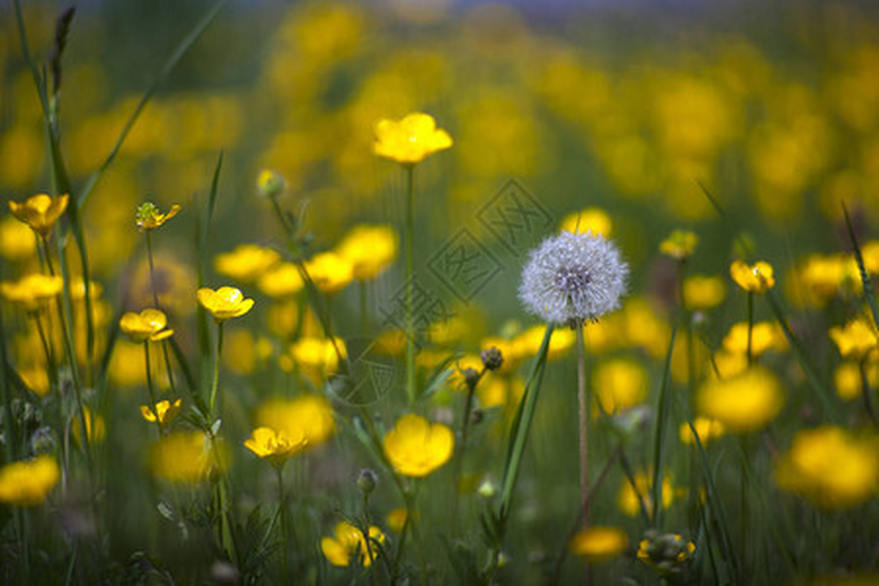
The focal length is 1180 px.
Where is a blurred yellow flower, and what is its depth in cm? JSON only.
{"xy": [743, 399], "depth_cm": 34.2}
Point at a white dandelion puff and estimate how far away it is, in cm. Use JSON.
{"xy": [573, 278], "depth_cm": 40.8}
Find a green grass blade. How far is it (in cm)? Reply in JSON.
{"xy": [661, 434], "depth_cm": 39.3}
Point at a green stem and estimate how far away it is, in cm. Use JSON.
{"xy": [411, 288], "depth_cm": 45.6}
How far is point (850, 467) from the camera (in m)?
0.319
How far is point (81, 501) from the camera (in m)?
0.386
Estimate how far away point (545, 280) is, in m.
0.413
